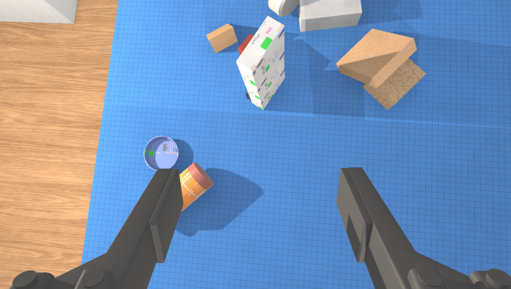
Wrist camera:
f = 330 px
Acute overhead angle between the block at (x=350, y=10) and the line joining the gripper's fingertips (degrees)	4
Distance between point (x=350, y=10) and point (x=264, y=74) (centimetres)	24.0
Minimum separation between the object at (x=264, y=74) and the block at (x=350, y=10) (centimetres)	9.8
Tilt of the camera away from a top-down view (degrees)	9
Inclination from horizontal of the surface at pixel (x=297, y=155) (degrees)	0
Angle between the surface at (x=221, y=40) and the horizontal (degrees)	90
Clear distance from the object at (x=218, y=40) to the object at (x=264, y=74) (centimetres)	9.9
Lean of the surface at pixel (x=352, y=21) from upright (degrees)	0
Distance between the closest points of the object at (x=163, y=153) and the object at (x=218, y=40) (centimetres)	19.4
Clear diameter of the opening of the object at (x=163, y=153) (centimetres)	6.6
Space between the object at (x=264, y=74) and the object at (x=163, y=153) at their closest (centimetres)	16.7
